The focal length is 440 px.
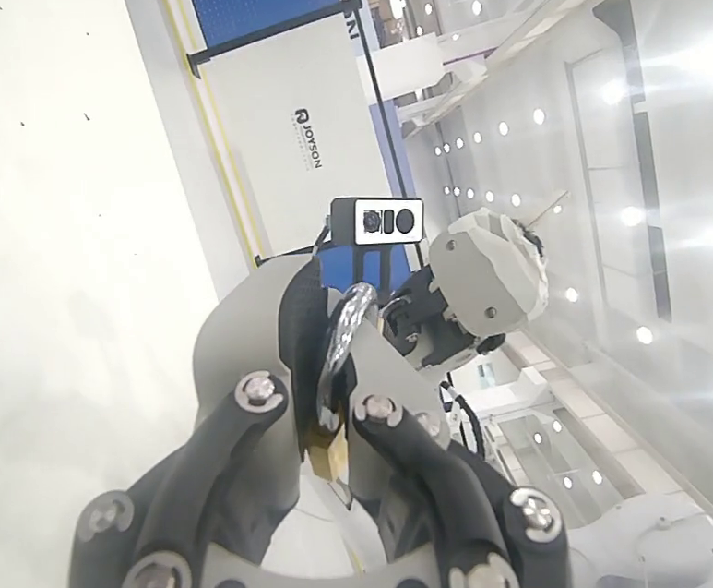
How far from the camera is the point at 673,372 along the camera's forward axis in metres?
4.288

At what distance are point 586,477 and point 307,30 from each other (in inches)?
221.60

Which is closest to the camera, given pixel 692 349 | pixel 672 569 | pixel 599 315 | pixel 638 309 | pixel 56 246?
pixel 56 246

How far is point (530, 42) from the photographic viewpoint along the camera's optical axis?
15.813ft

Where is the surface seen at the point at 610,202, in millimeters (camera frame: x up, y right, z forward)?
(919, 2555, 4511)

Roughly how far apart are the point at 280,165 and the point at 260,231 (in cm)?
48.5

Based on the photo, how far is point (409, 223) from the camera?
332 mm

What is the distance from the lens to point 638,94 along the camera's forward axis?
370.2 centimetres

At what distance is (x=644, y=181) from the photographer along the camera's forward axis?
397.3cm

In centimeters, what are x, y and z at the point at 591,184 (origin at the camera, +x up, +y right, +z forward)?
(115.8, 248.3, 472.8)

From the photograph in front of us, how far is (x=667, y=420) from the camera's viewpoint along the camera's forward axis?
4.541m

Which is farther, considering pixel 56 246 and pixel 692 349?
pixel 692 349

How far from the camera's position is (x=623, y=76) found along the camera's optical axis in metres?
3.825

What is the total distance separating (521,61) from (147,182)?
228.99 inches

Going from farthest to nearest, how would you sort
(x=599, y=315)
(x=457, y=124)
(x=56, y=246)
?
(x=457, y=124), (x=599, y=315), (x=56, y=246)

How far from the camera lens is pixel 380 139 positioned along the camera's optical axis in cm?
296.7

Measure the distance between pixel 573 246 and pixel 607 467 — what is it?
8.547 feet

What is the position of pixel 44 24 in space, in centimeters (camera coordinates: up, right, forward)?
(24.8, -28.6, 37.6)

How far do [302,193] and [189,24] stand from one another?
129.7 centimetres

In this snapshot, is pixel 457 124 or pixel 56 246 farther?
pixel 457 124

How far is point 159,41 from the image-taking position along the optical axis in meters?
2.449

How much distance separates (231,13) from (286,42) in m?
0.391

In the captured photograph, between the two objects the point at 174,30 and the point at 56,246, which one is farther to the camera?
the point at 174,30
